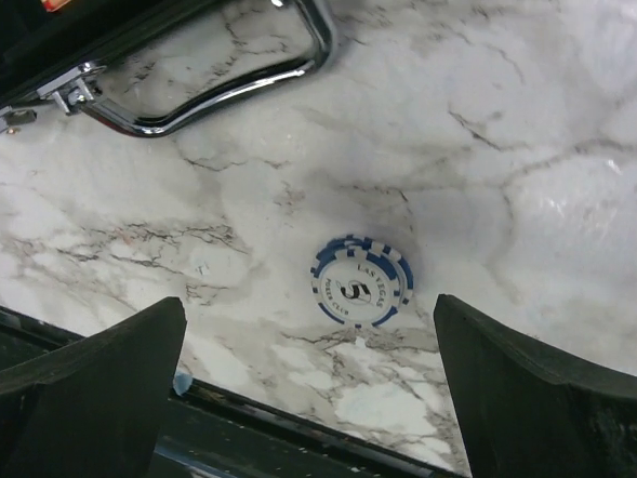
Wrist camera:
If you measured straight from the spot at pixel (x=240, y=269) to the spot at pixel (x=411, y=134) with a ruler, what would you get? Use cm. 11.3 cm.
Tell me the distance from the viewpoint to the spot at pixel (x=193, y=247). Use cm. 23.2 cm.
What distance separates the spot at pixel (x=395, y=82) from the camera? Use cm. 16.7 cm.
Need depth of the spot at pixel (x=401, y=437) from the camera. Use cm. 24.7 cm.
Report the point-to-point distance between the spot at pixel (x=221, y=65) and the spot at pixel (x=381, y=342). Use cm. 15.4 cm.
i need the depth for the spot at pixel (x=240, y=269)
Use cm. 22.9 cm.
